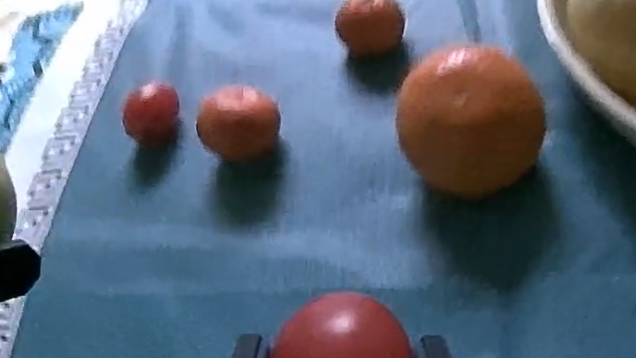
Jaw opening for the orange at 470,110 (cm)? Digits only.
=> 5.7
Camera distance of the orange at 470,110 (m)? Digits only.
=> 0.201
